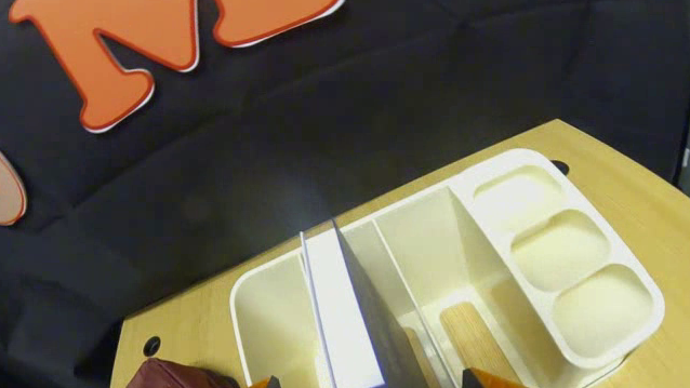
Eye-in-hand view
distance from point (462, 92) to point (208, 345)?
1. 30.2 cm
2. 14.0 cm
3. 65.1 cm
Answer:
3. 65.1 cm
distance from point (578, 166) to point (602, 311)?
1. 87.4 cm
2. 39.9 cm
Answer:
2. 39.9 cm
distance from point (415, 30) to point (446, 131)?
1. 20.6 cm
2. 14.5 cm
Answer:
1. 20.6 cm
